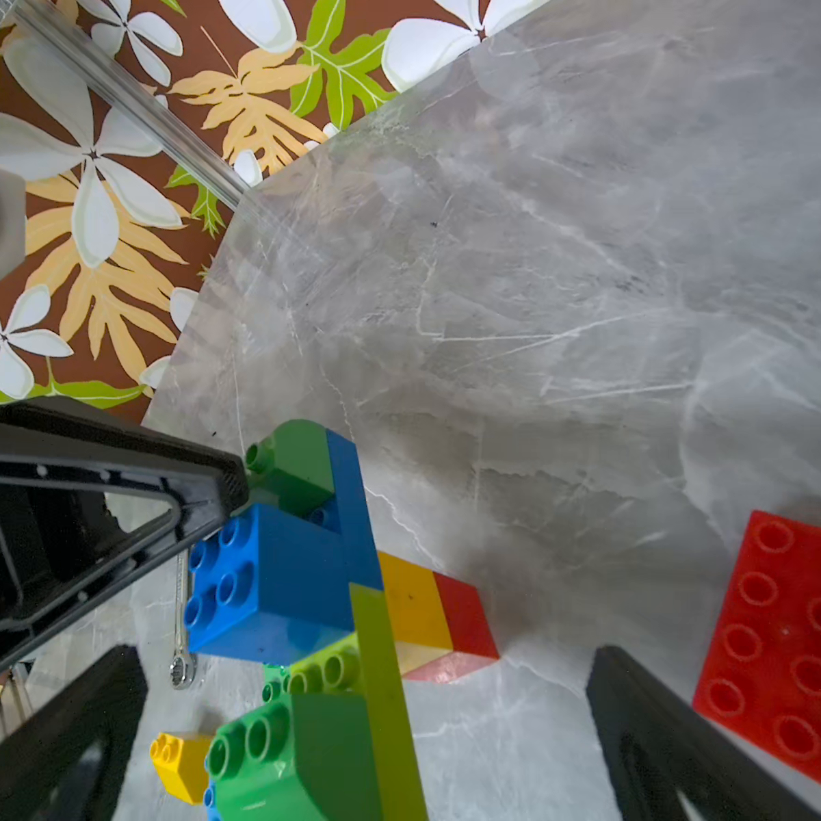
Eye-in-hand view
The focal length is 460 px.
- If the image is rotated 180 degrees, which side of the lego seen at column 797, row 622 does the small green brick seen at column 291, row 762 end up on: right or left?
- Right.
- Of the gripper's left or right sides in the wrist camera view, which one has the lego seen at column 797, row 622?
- Right.
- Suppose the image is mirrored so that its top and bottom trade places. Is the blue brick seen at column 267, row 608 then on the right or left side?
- Left.
